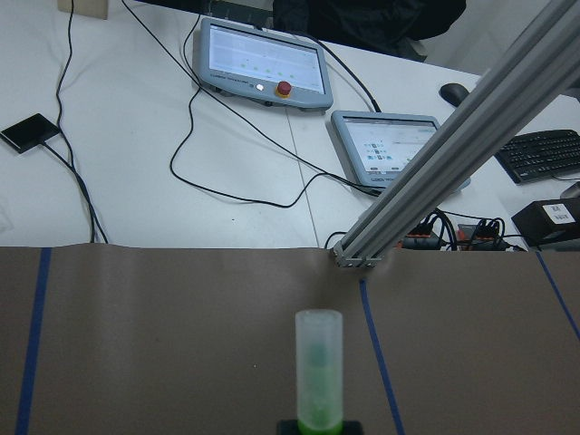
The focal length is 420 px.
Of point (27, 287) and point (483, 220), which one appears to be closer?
point (27, 287)

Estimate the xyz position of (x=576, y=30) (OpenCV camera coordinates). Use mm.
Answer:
(215, -142, 312)

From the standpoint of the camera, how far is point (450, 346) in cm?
59.7

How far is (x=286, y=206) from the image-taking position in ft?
2.538

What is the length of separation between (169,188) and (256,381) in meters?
0.370

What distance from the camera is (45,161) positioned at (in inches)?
25.78

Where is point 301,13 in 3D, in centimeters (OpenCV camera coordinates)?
(3.5, -63.2, 128.8)

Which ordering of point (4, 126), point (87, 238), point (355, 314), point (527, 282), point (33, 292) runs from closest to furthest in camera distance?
point (33, 292) < point (355, 314) < point (87, 238) < point (4, 126) < point (527, 282)

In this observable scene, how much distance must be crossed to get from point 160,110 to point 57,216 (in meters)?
0.289

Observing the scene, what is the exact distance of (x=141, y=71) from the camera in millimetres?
834

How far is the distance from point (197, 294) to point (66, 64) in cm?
55.3

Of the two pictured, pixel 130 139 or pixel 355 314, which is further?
pixel 130 139

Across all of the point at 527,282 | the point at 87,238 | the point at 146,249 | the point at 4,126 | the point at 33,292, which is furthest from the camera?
the point at 527,282

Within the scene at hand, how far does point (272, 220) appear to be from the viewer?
2.442 ft

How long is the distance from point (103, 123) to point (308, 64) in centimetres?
48.7

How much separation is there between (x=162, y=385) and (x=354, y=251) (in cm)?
28.8

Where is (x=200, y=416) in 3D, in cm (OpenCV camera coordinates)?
(-9.3, 20.6, 43.9)

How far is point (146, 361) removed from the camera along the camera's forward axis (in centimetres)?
45.0

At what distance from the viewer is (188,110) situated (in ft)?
2.691

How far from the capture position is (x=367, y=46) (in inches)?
54.66

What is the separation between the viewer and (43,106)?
71.1 centimetres

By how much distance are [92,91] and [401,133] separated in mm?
648

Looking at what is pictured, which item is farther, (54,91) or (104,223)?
(54,91)
